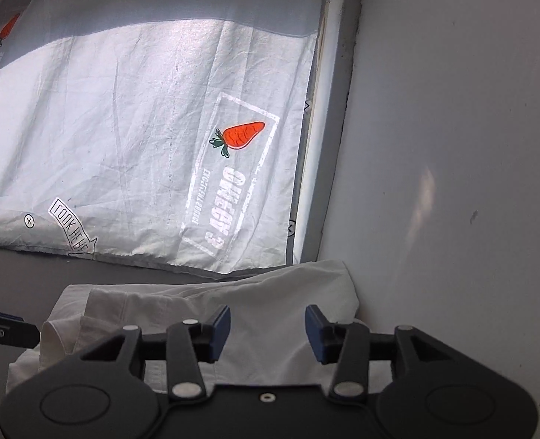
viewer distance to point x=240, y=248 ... 38.5 centimeters.
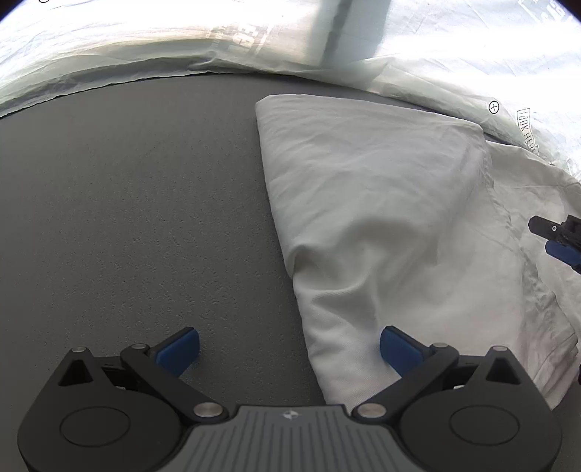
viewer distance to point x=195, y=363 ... 14.1 centimeters.
